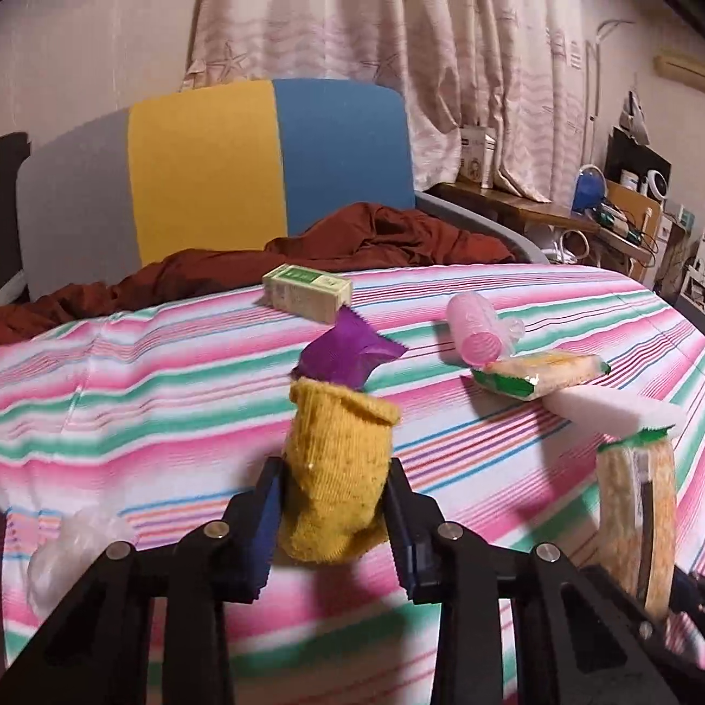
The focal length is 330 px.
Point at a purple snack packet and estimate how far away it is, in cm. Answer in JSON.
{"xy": [344, 356], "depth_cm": 18.0}
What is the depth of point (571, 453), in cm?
16.6
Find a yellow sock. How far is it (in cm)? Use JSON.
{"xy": [338, 446], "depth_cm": 9.3}
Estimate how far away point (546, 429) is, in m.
0.182
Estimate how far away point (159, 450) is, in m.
0.167
